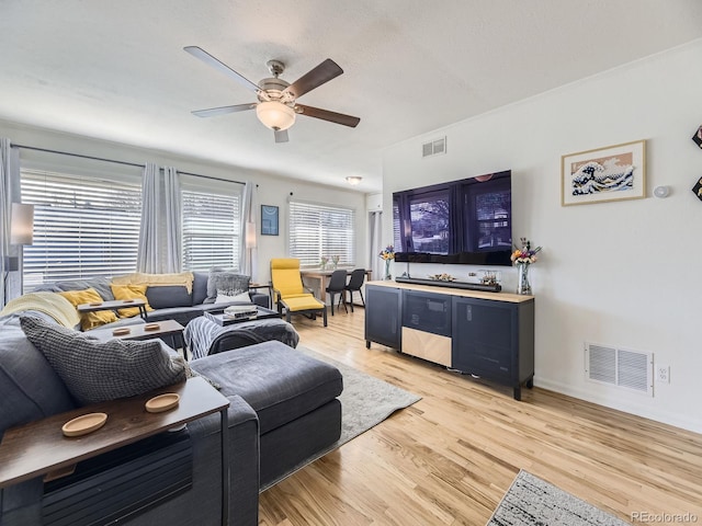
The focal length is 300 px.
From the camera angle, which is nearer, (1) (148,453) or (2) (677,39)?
(1) (148,453)

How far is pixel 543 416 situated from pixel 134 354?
2.59 metres

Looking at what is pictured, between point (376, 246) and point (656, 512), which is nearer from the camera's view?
point (656, 512)

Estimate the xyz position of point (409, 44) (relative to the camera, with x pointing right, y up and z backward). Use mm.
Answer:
(385, 1436, -1993)

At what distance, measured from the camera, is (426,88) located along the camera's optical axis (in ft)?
8.30

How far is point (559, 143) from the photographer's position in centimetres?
259

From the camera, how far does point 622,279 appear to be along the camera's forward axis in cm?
232

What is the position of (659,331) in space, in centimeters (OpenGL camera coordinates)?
(221, -49, -217)

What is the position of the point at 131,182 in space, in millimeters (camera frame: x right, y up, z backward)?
(-2935, 1076, -4055)

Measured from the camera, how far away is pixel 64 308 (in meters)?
2.83

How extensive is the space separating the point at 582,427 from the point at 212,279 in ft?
14.2

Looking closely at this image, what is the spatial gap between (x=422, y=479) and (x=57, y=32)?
11.3 feet

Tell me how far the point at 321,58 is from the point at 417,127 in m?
1.54

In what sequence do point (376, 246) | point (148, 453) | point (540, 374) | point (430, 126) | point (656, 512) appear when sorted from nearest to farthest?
point (148, 453) → point (656, 512) → point (540, 374) → point (430, 126) → point (376, 246)

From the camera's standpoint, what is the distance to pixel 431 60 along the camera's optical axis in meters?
2.16

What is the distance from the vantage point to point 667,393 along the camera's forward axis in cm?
214

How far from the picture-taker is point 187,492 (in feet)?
3.46

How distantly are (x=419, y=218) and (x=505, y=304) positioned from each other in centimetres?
141

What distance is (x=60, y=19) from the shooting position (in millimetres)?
1798

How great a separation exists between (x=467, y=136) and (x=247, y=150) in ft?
9.18

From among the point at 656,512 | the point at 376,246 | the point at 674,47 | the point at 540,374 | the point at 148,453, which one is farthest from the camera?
the point at 376,246

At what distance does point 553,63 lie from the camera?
219cm

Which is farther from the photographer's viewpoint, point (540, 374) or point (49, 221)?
point (49, 221)
